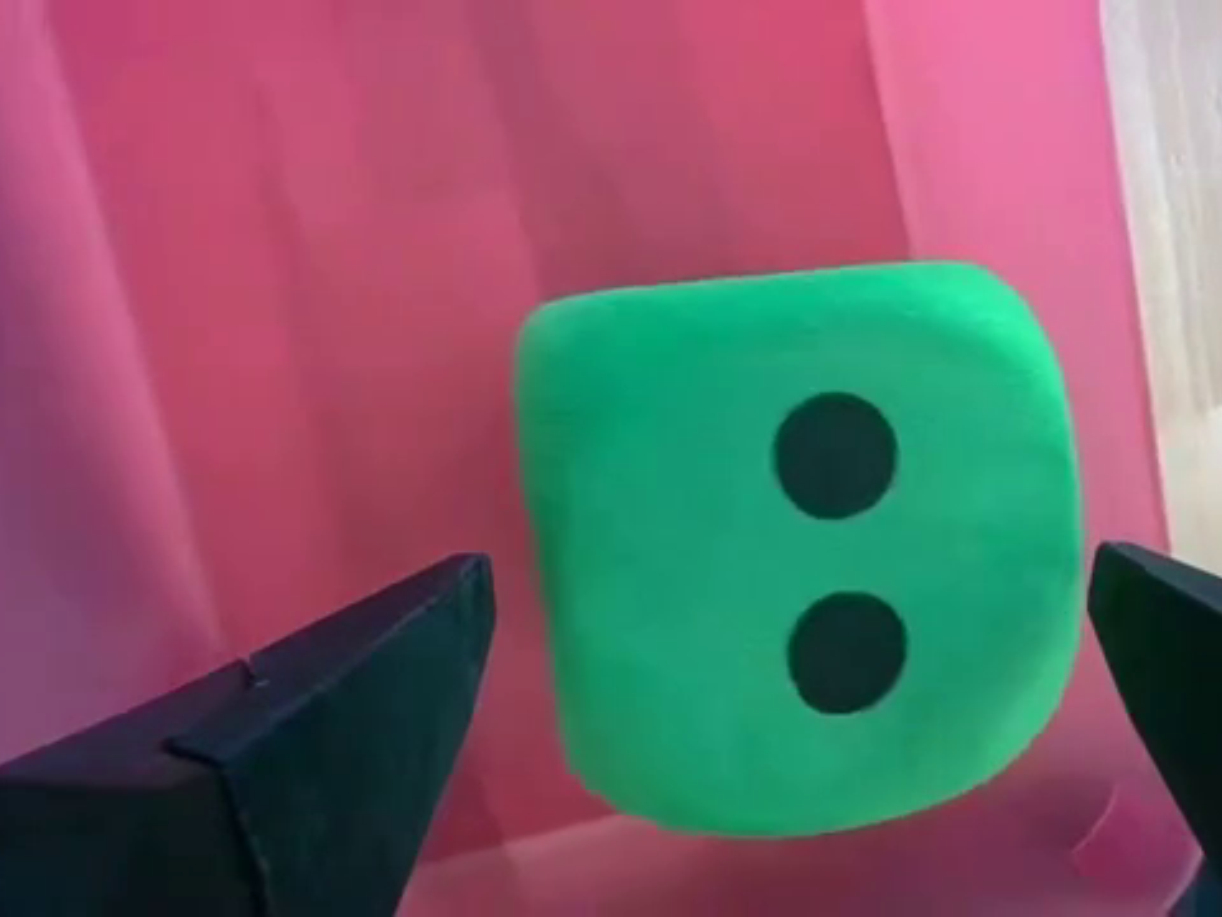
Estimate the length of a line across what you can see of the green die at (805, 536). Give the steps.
Real span ~ 7.6 cm
Endpoints: (781, 277), (832, 827)
Span in the image = sqrt((832 - 781)**2 + (827 - 277)**2) = 552 px
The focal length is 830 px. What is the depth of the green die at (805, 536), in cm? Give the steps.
Depth = focal length * real span / span in the image = 830 * 7.6 / 552 = 11.4 cm
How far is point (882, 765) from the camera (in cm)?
11.5
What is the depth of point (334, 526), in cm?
18.2
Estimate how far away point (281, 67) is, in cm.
16.9
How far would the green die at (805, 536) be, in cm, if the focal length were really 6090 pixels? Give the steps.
Depth = focal length * real span / span in the image = 6090 * 7.6 / 552 = 83.8 cm
